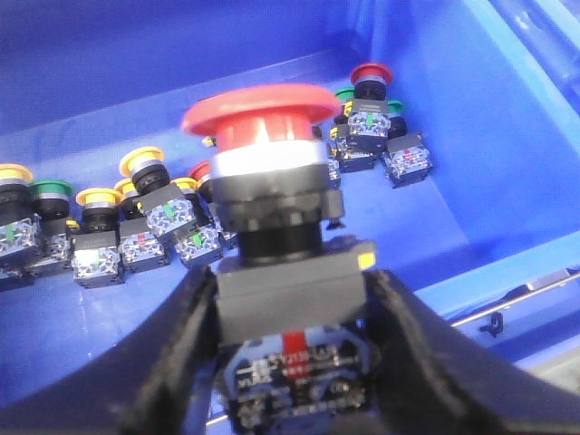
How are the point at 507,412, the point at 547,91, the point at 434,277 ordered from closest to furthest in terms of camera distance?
the point at 507,412
the point at 547,91
the point at 434,277

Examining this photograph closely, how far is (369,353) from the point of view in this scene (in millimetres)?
73

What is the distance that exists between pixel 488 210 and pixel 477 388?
0.319 meters

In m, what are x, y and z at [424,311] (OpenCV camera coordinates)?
(0.029, 0.024, 0.096)

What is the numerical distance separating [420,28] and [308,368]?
348 mm

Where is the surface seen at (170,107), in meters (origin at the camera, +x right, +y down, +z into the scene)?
(-0.123, -0.094, 0.460)

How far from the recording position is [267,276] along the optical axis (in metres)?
0.102

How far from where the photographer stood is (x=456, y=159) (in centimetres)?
38.0

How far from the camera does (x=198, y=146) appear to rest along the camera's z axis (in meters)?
0.443

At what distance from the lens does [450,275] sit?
38.9 centimetres

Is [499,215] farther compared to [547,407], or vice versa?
[499,215]

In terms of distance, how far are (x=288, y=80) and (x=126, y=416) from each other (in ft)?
1.468

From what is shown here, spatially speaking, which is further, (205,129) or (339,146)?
(339,146)

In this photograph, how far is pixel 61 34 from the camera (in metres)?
0.367

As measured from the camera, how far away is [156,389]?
2.78 inches

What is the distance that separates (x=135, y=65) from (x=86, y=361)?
26.1 cm

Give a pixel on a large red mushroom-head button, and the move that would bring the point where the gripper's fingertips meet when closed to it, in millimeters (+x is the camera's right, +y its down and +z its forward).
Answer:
[258,112], offset (-7, -53, -12)

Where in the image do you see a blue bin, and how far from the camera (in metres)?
(489, 136), 0.331 metres

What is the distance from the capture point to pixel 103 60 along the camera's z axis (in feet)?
1.322
